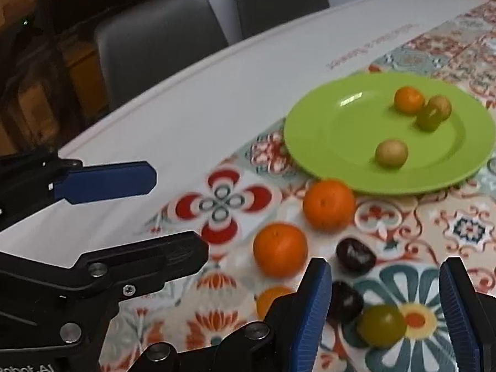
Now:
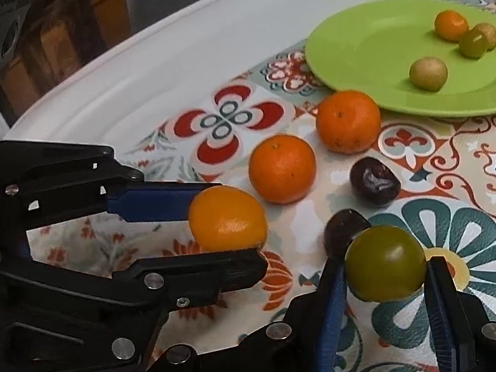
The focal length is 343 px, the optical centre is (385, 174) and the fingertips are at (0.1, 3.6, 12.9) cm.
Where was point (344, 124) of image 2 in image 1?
[327, 210]
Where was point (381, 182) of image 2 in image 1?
[361, 257]
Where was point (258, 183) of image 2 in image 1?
[263, 264]
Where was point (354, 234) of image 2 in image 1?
[345, 300]
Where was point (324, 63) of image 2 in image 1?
[301, 148]
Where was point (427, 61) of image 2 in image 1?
[390, 143]
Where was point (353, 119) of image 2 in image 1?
[333, 205]
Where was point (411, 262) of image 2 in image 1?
[393, 314]
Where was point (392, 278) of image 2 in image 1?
[381, 325]
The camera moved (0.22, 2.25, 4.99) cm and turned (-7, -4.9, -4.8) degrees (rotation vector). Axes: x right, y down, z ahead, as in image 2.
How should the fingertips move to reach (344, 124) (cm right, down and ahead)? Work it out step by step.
In image 1: (327, 210)
Lens distortion: small
Without the rotation = (327, 210) rotated by (7, 4.9, 4.8) degrees = (356, 164)
Shift in y = 164 - 124 = 40 px
Pixels from centre = 164 - 174 = -10 px
Depth = (focal length · move down - pixels from centre · move ahead) / shift = (343 · 2.25 - (-10) · 4.99) / 40 = (771.75 - (-49.9)) / 40 = 821.65 / 40 = 20.5 cm
Right of the camera = (x - centre x) · depth / focal length = (344 - 385) · 20.5 / 343 = -2.5 cm
Down from the camera = (y - centre y) · depth / focal length = (124 - 174) · 20.5 / 343 = -3.0 cm
Offset = (right, down, depth) - fingertips = (-2.5, -3.0, 20.5) - (0.1, 3.6, 12.9) = (-2.6, -6.6, 7.6) cm
Would the fingertips close on that exact spot? no
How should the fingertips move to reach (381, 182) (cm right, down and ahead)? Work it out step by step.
In image 1: (361, 257)
Lens distortion: too large to triangulate
Depth by eye ≈ 17.8 cm
Right of the camera = (x - centre x) · depth / focal length = (381 - 385) · 17.8 / 343 = -0.2 cm
Down from the camera = (y - centre y) · depth / focal length = (182 - 174) · 17.8 / 343 = 0.4 cm
Offset = (right, down, depth) - fingertips = (-0.2, 0.4, 17.8) - (0.1, 3.6, 12.9) = (-0.3, -3.2, 4.9) cm
Would the fingertips close on that exact spot? no
